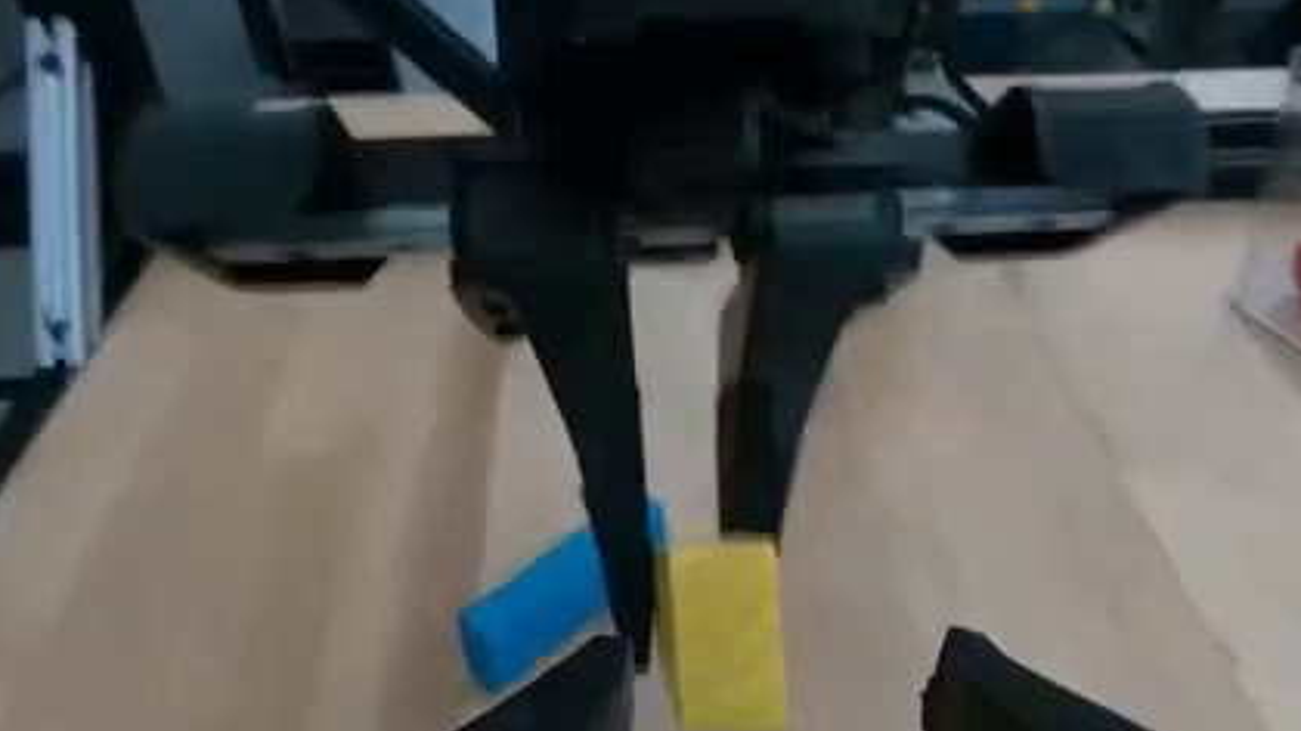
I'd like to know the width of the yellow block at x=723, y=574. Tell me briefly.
Just about 19 mm.

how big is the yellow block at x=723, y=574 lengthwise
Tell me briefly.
Roughly 29 mm at its longest.

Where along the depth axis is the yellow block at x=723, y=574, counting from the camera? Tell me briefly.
About 155 mm.

